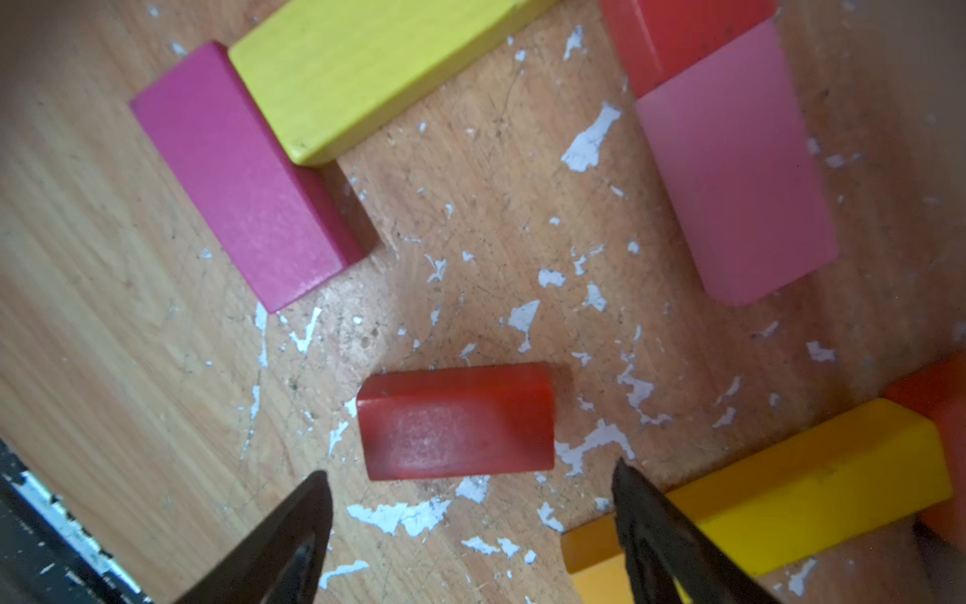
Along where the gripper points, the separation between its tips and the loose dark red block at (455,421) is 0.014 m.
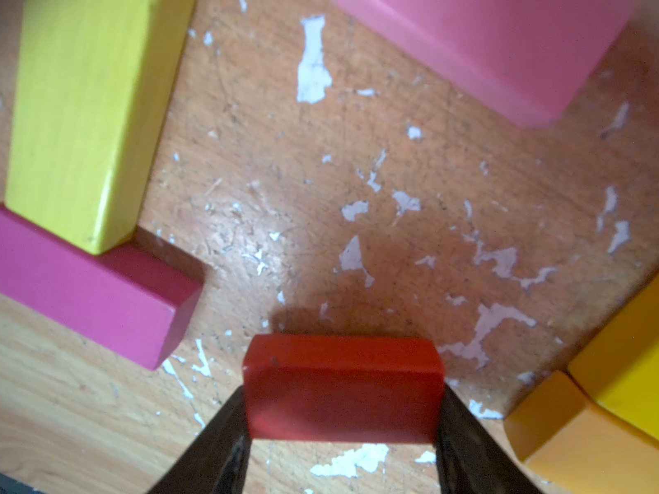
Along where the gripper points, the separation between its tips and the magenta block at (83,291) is 0.007 m.
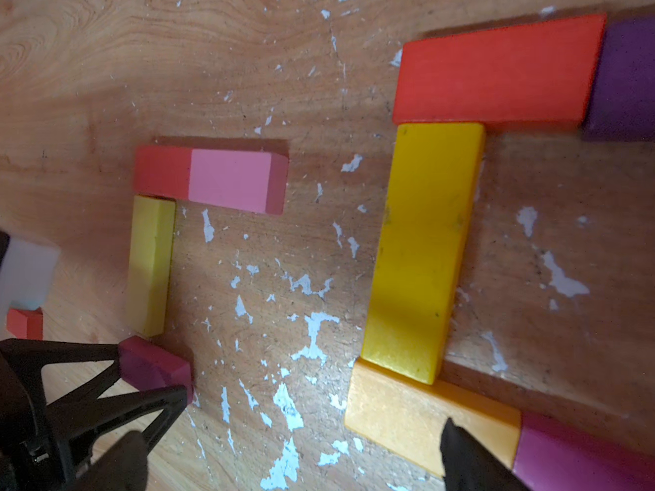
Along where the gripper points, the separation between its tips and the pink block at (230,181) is 0.115 m.
